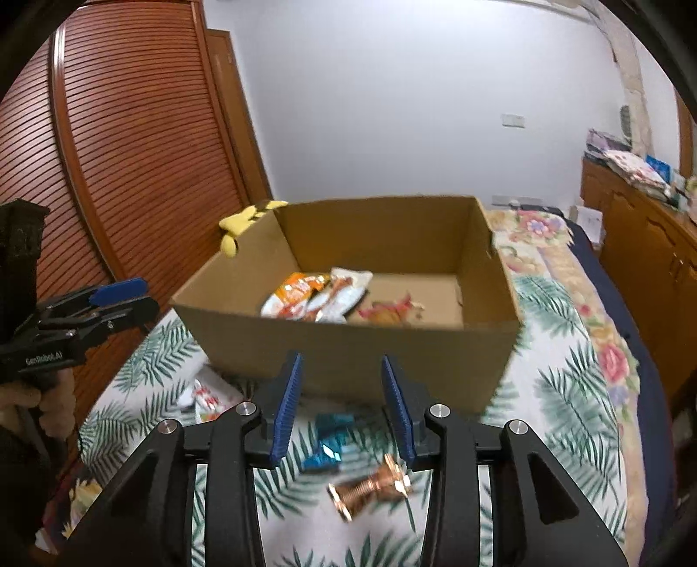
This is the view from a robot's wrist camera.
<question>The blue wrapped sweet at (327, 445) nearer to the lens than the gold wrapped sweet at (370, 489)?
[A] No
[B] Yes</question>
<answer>[A] No</answer>
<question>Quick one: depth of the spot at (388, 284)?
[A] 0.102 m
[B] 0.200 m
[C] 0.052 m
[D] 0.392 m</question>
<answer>[D] 0.392 m</answer>
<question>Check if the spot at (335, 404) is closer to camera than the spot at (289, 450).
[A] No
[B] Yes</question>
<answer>[A] No</answer>
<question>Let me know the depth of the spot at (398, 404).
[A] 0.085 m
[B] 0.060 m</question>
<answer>[A] 0.085 m</answer>
